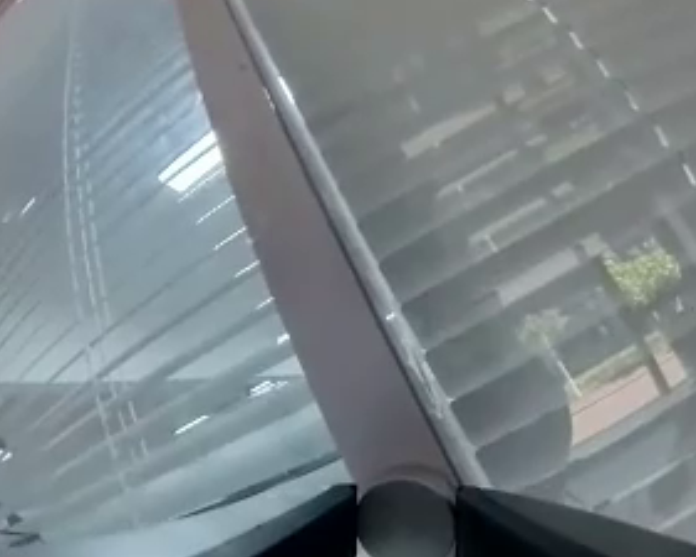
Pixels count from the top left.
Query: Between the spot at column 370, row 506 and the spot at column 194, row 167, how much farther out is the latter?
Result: Around 11.2 centimeters
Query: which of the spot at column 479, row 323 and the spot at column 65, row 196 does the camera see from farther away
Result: The spot at column 65, row 196
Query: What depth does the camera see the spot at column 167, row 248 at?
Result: Around 20.6 centimeters
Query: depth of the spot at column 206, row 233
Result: Around 19.9 centimeters
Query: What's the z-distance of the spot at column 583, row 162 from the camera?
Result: Around 12.8 centimeters
